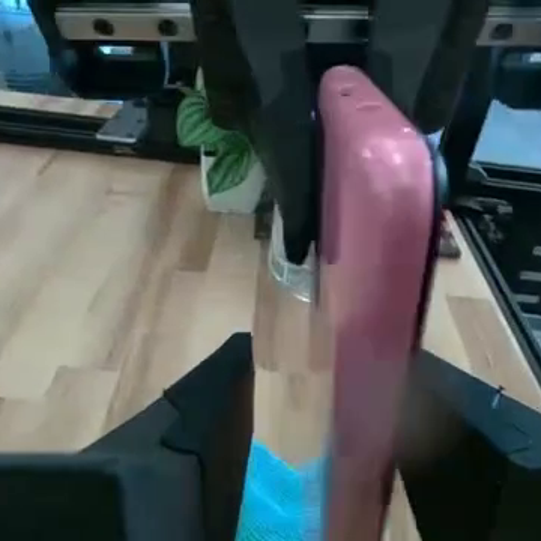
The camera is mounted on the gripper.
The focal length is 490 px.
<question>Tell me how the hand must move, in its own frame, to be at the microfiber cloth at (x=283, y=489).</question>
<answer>Left by 7 mm, down by 149 mm, forward by 117 mm.</answer>
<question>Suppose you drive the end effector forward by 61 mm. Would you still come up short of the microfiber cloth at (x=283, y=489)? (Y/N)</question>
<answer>Y.</answer>
